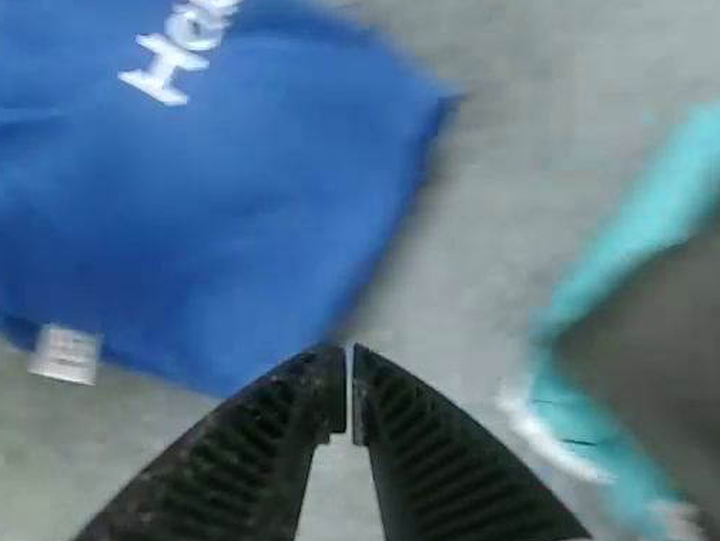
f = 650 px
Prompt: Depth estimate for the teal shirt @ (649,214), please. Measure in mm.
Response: 225

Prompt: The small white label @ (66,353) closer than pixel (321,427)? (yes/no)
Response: no

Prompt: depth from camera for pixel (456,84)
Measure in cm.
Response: 22.3

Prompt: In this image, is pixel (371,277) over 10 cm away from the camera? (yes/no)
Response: yes

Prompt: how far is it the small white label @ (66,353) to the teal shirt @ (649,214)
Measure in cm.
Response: 21.1

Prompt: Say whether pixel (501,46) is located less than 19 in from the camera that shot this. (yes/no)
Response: yes

